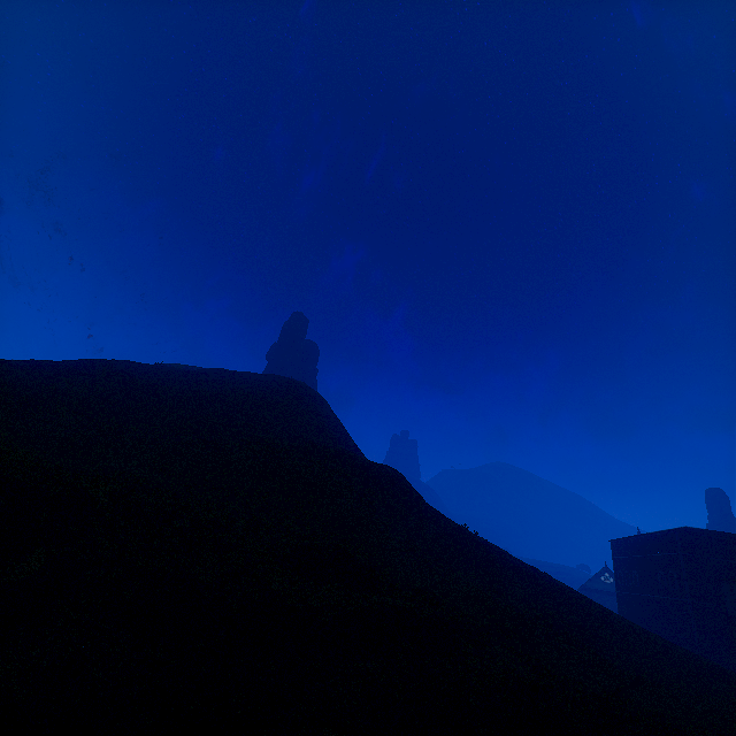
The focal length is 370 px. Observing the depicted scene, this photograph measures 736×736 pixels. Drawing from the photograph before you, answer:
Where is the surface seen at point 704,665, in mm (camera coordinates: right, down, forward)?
(20366, 17999, 22281)

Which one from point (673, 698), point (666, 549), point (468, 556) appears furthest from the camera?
point (666, 549)

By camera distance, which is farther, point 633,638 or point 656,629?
point 656,629

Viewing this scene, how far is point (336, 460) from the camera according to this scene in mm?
26750

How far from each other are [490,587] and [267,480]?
16113 millimetres

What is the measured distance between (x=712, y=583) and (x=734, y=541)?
16.1 ft

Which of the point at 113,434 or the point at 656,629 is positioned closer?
the point at 113,434

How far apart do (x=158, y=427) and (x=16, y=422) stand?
729 centimetres

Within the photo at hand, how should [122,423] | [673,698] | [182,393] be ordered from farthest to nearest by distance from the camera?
[182,393]
[122,423]
[673,698]

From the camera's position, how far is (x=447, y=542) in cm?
2772

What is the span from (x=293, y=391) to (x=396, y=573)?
28.0 m

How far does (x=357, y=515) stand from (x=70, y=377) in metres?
26.1

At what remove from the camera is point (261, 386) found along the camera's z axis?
141 ft

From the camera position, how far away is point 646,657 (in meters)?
21.6

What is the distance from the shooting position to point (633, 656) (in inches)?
844

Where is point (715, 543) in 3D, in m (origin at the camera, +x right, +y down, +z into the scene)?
(34.00, 17.14, 35.97)

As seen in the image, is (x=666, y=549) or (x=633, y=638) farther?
(x=666, y=549)

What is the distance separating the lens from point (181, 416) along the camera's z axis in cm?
2769

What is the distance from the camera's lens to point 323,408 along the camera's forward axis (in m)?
45.0

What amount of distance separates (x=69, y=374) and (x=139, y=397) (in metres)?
6.89

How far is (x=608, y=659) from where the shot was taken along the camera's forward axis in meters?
20.3

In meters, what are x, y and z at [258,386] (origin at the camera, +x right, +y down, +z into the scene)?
(-12.71, 2.20, 42.59)

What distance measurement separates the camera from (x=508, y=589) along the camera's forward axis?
981 inches
